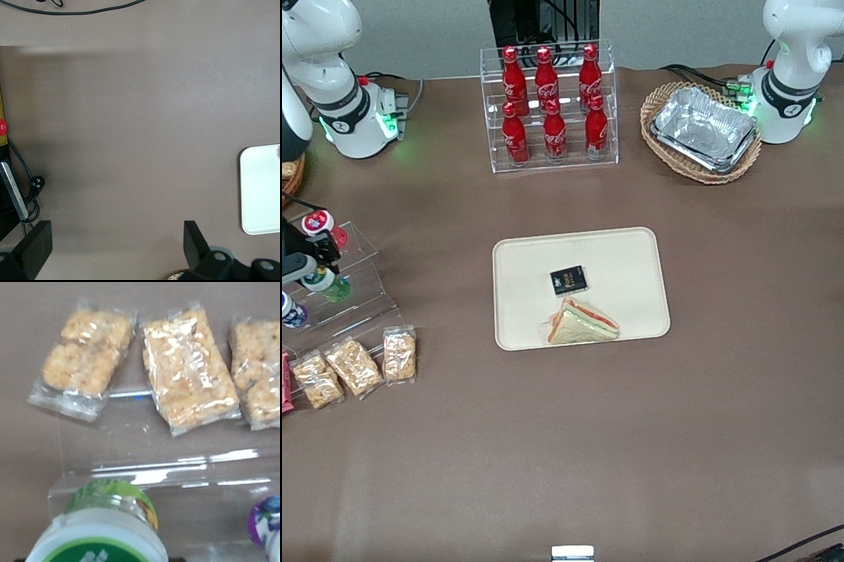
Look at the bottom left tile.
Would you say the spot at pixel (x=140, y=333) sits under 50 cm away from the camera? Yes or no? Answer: yes
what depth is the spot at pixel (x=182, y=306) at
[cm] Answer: approx. 39 cm
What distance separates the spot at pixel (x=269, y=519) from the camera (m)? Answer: approx. 0.28 m
